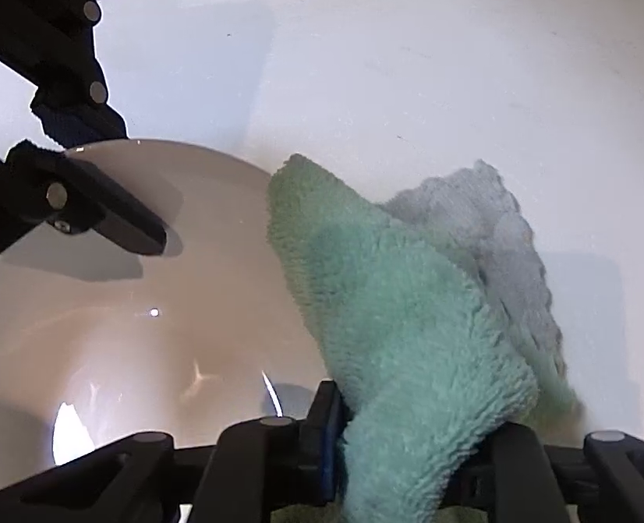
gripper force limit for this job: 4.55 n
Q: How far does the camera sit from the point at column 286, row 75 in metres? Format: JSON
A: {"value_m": 0.22}
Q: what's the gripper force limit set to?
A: the gripper force limit is 4.55 n.
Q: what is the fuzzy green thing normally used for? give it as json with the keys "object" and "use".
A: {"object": "green cloth", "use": "wiping and drying things"}
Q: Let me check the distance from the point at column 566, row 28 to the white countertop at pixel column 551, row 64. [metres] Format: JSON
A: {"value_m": 0.05}
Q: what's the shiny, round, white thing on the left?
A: it looks like a bowl.
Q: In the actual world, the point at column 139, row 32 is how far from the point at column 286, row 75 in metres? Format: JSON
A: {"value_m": 0.09}
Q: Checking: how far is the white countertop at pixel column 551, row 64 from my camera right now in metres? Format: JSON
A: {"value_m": 0.23}
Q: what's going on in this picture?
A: black robot grippers are at a shiny white bowl and some fuzzy green and grey cloth on a white surface.
